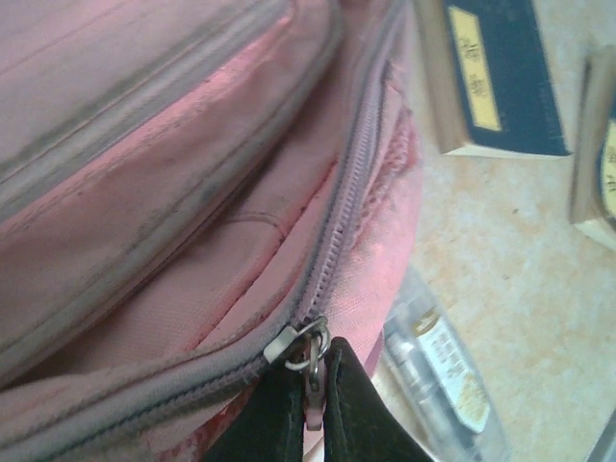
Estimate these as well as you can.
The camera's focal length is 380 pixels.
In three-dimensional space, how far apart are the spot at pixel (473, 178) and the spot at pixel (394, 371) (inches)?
5.8in
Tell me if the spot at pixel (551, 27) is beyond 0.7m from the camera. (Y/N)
N
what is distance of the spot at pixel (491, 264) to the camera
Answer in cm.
25.8cm
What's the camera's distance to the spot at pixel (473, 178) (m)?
0.266m
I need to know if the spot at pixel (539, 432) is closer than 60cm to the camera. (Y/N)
Y
